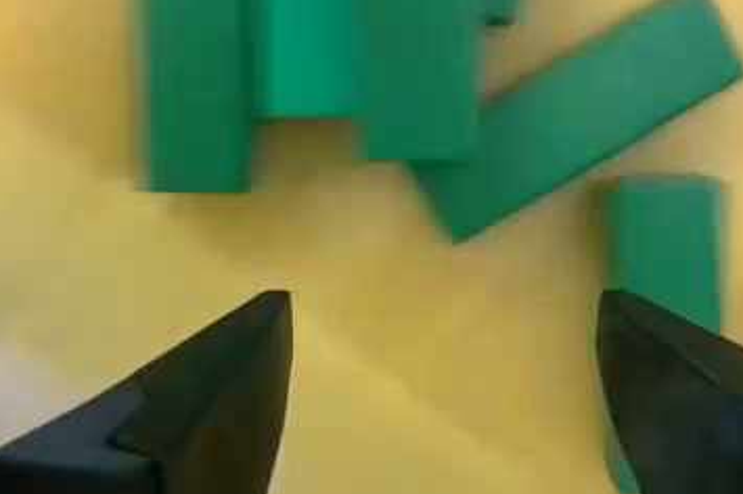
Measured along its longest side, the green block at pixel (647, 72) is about 7.1 centimetres.
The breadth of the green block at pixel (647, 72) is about 2.3 centimetres.
